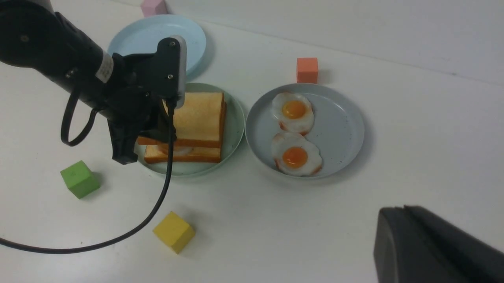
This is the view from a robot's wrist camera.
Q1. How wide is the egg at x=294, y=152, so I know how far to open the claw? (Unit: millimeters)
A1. about 74 mm

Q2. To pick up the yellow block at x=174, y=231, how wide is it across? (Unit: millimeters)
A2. about 46 mm

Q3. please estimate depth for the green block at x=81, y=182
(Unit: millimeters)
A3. about 509 mm

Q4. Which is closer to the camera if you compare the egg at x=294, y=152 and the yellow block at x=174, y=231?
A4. the yellow block

